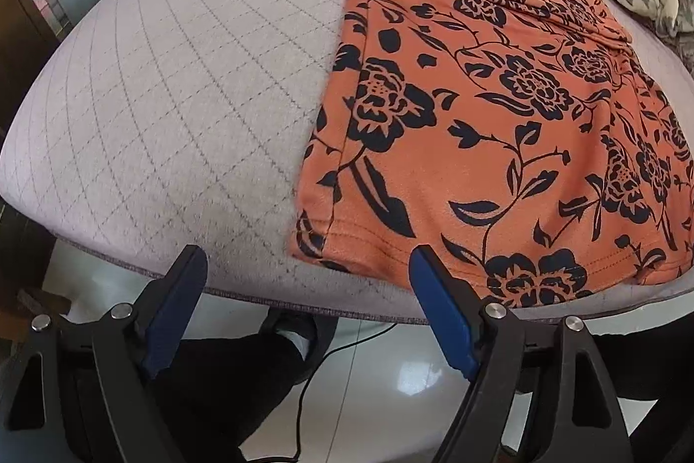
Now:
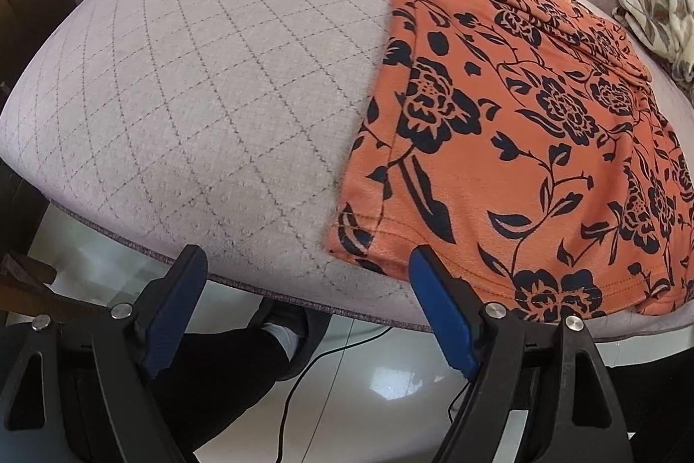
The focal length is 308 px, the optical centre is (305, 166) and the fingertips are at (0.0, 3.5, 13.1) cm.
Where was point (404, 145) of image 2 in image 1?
[354, 147]
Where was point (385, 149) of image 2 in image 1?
[335, 154]
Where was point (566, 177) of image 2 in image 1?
[537, 155]
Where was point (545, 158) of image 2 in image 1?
[512, 139]
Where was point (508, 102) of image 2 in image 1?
[467, 88]
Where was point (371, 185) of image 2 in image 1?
[322, 191]
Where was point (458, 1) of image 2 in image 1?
out of view
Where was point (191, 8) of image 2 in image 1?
[158, 40]
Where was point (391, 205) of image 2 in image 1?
[341, 207]
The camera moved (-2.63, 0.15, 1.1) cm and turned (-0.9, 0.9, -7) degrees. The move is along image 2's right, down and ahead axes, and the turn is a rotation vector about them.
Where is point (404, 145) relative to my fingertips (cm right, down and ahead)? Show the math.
In image 1: (354, 147)
Lens distortion: small
Corrected for the turn = (354, 147) rotated by (0.9, -0.9, 7) degrees = (351, 148)
Shift in x = 351 − 404 = -53 px
Pixels from centre = 351 − 305 = 46 px
Depth = (focal length × move right − pixels from centre × move ahead) / shift = (308 × (-2.63) − 46 × 1.1) / (-53) = (-810.04 − 50.6) / (-53) = -860.64 / (-53) = 16.2 cm
Right of the camera ≈ 5.4 cm
Down from the camera ≈ -1.2 cm
Offset = (right, down, depth) − fingertips = (5.4, -1.2, 16.2) − (0.0, 3.5, 13.1) = (5.4, -4.7, 3.1) cm
Is that point where the fingertips would close? no
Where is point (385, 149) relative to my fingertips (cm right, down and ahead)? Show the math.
In image 1: (335, 154)
Lens distortion: small
Corrected for the turn = (335, 154) rotated by (0.9, -0.9, 7) degrees = (332, 153)
Shift in x = 332 − 385 = -53 px
Pixels from centre = 332 − 305 = 27 px
Depth = (focal length × move right − pixels from centre × move ahead) / shift = (308 × (-2.63) − 27 × 1.1) / (-53) = (-810.04 − 29.7) / (-53) = -839.74 / (-53) = 15.8 cm
Right of the camera = (x − centre x) × depth / focal length = (385 − 305) × 15.8 / 308 = 4.1 cm
Down from the camera = (y − centre y) × depth / focal length = (149 − 166) × 15.8 / 308 = -0.9 cm
Offset = (right, down, depth) − fingertips = (4.1, -0.9, 15.8) − (0.0, 3.5, 13.1) = (4.1, -4.4, 2.7) cm
Is that point where the fingertips would close? no
